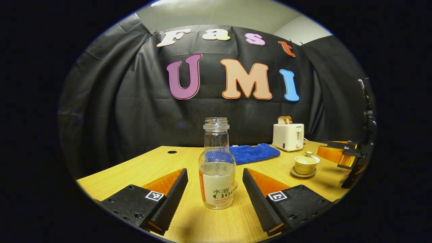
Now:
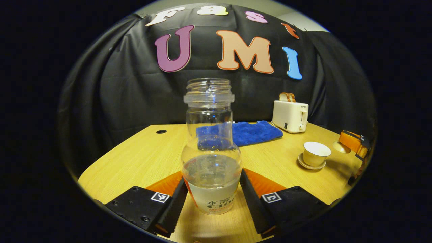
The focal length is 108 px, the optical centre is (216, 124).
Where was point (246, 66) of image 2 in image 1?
[247, 95]
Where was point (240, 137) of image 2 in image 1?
[242, 157]
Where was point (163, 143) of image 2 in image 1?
[173, 162]
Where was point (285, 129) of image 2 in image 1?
[283, 148]
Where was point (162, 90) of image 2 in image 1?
[174, 115]
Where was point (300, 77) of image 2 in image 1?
[297, 98]
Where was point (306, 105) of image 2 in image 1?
[302, 125]
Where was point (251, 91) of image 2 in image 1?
[252, 117]
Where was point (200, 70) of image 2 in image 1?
[207, 99]
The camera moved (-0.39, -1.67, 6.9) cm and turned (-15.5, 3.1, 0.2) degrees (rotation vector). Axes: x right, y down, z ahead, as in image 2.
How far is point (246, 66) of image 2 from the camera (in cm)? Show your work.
Match in image 1: (247, 95)
Lens distortion: too large to triangulate
Depth by eye ≈ 48.5 cm
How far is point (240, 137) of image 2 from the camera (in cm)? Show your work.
Match in image 1: (242, 157)
Lens distortion: too large to triangulate
Depth by eye ≈ 37.2 cm
